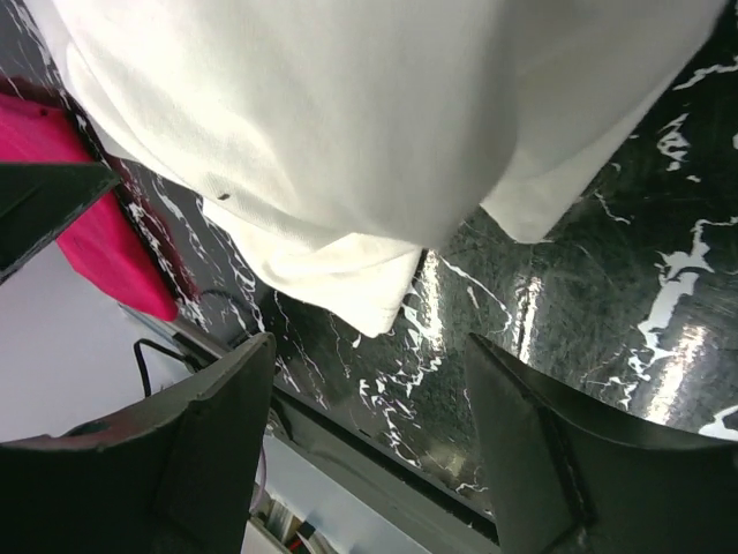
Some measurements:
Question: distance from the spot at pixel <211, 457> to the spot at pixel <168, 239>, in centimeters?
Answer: 33.4

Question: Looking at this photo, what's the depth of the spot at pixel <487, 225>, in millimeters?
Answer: 161

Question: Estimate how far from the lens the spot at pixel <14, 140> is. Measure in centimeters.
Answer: 37.8

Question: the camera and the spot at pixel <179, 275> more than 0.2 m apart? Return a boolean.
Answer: True

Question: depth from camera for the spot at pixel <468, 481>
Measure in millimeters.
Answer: 301

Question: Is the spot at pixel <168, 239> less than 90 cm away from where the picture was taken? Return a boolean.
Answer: True

